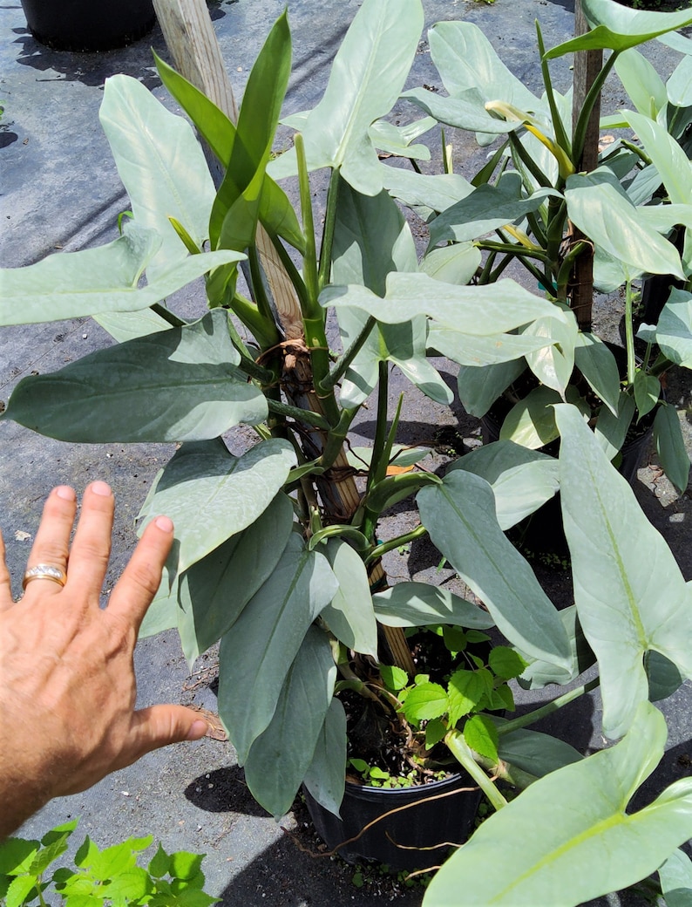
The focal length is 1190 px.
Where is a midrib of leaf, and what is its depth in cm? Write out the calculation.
Location: (358, 98)
Edge pixels: (336, 167), (380, 8)
Apparent span = sqrt((380 - 336)^2 + (167 - 8)^2) = 165 px
Actual span ≈ 21.7 cm
Depth = focal length * actual span / apparent span = 1190 * 21.7 / 165 = 156.5 cm
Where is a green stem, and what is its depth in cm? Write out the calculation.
Location: (307, 221)
Edge pixels: (299, 132), (312, 316)
Apparent span = sqrt((312 - 299)^2 + (316 - 132)^2) = 184 px
Actual span ≈ 23.1 cm
Depth = focal length * actual span / apparent span = 1190 * 23.1 / 184 = 149.4 cm
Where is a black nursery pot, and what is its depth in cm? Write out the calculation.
Location: (399, 825)
Edge pixels: (317, 831), (475, 813)
Apparent span = sqrt((475 - 317)^2 + (831 - 813)^2) = 159 px
Actual span ≈ 25.5 cm
Depth = focal length * actual span / apparent span = 1190 * 25.5 / 159 = 190.8 cm
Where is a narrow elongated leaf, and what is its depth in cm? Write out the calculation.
Location: (444, 303)
Edge pixels: (321, 294), (553, 310)
Apparent span = sqrt((553 - 321)^2 + (310 - 294)^2) = 233 px
Actual span ≈ 25.5 cm
Depth = focal length * actual span / apparent span = 1190 * 25.5 / 233 = 130.2 cm
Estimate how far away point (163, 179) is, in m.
1.604
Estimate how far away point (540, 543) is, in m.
2.512
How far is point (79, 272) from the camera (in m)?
1.338
